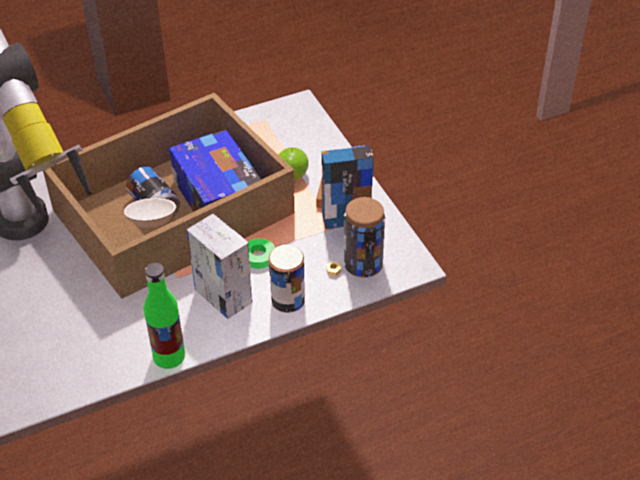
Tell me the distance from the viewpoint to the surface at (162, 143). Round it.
8 ft.

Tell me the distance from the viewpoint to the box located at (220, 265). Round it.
6 ft.

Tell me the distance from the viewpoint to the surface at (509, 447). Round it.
9 ft.

